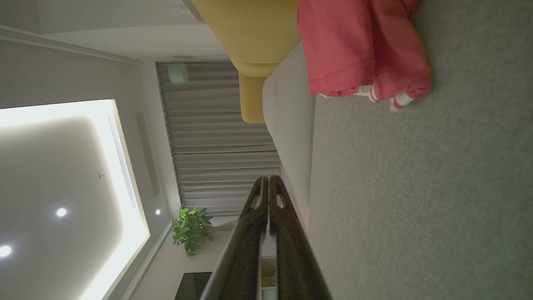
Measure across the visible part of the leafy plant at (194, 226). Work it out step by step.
Real size ≈ 72.2 cm
Opposite edges: (174, 244), (207, 215)
Size in pixels = sqrt((207 - 174)^2 + (244 - 215)^2) = 44 px
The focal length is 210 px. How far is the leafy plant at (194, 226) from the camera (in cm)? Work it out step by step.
Depth = focal length * real size / size in pixels = 210 * 72.2 / 44 = 344.6 cm
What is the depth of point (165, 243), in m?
3.63
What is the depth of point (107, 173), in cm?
279.4
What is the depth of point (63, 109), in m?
2.05
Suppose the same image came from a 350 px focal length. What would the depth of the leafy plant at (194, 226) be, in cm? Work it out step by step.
Depth = focal length * real size / size in pixels = 350 * 72.2 / 44 = 574.3 cm
